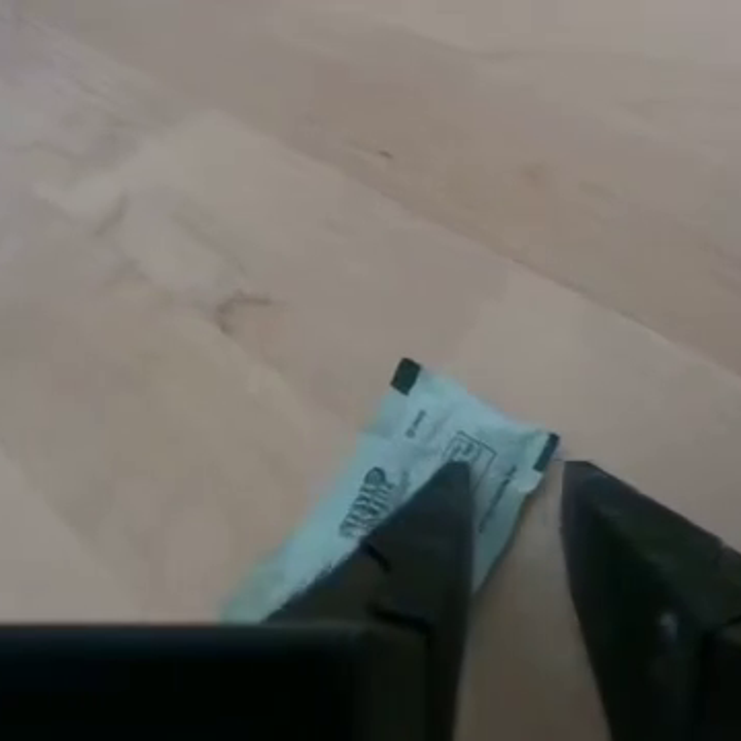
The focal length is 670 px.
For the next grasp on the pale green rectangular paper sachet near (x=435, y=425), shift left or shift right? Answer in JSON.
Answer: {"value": "left"}
